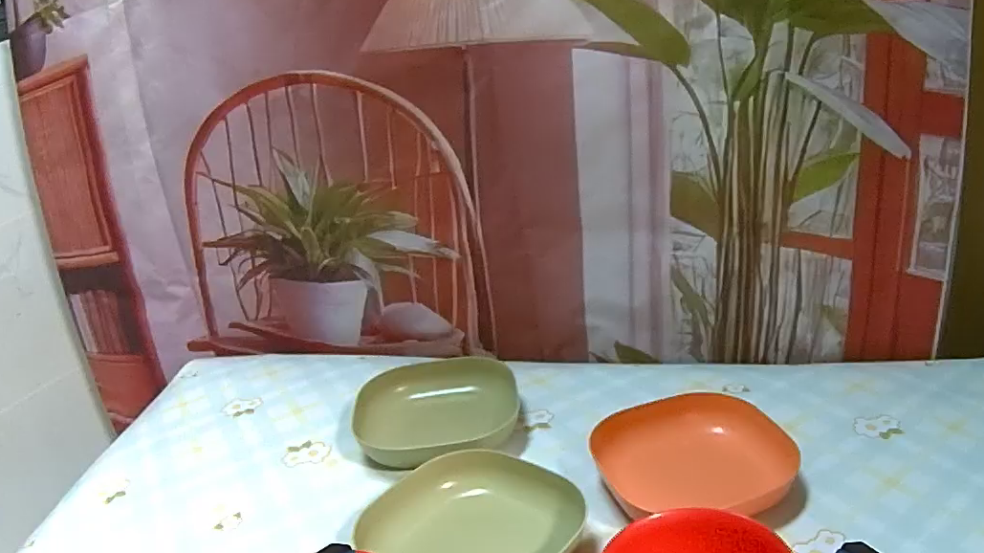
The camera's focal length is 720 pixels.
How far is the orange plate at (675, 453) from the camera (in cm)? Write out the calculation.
Real size ≈ 16.0 cm
Opposite edges: (591, 452), (799, 454)
Size in pixels = sqrt((799 - 591)^2 + (454 - 452)^2) = 208 px
Distance from the camera = focal length * real size / size in pixels = 720 * 16.0 / 208 = 55.4 cm
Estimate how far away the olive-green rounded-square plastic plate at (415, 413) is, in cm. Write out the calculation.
Real size ≈ 15.1 cm
Opposite edges: (353, 431), (516, 387)
Size in pixels = sqrt((516 - 353)^2 + (431 - 387)^2) = 169 px
Distance from the camera = focal length * real size / size in pixels = 720 * 15.1 / 169 = 64.3 cm
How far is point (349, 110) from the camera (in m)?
0.702
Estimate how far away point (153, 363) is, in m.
0.929
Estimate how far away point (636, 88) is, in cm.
65.1
